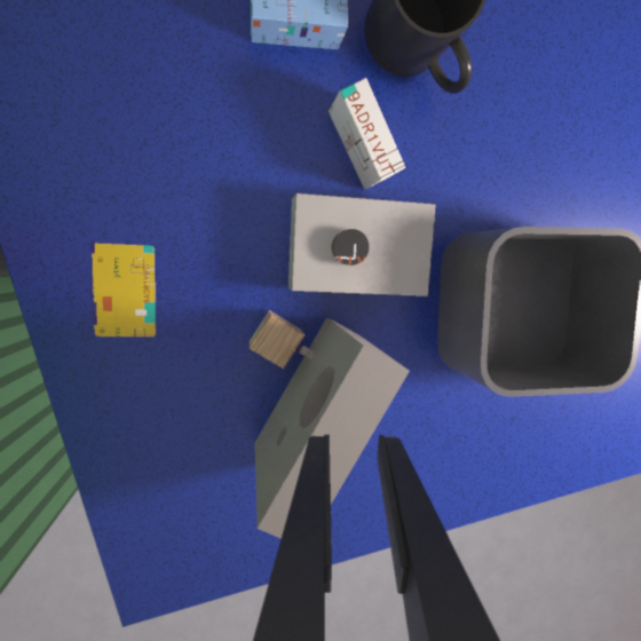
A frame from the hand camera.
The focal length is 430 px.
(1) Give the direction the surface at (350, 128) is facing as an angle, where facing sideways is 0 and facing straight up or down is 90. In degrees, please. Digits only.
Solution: 1
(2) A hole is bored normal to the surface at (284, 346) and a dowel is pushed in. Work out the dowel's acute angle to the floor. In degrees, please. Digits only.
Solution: 90
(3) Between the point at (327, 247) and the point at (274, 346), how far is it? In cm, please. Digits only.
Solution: 10.2
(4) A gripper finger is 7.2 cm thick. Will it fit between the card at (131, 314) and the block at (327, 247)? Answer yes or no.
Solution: Yes.
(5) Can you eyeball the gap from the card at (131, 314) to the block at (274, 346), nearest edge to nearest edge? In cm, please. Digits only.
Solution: 8.9
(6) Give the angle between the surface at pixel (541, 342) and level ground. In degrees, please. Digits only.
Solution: 0
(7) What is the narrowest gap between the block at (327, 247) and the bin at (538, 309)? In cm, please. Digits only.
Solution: 2.9
